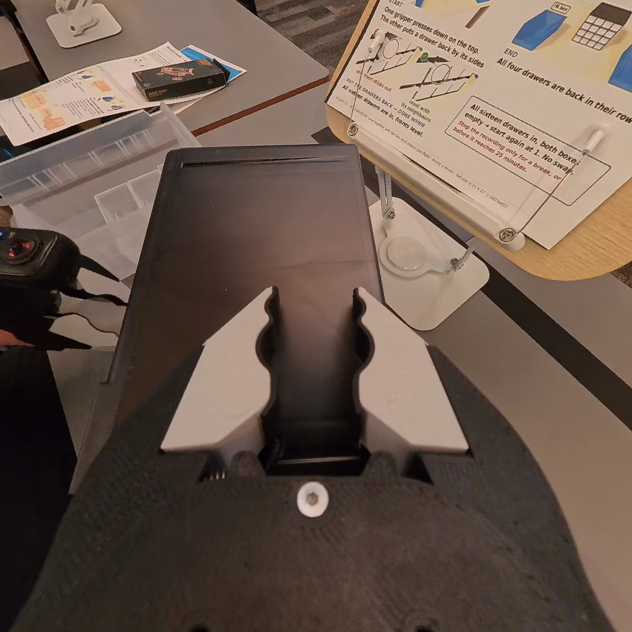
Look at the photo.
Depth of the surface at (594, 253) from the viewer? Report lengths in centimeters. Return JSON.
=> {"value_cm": 21.3}
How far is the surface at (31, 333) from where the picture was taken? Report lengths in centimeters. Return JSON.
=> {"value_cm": 24.7}
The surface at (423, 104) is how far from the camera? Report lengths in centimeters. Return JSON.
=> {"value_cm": 26.0}
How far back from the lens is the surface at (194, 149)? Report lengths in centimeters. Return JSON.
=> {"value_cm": 21.7}
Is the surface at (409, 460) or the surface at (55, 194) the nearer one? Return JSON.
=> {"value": "surface at (409, 460)"}
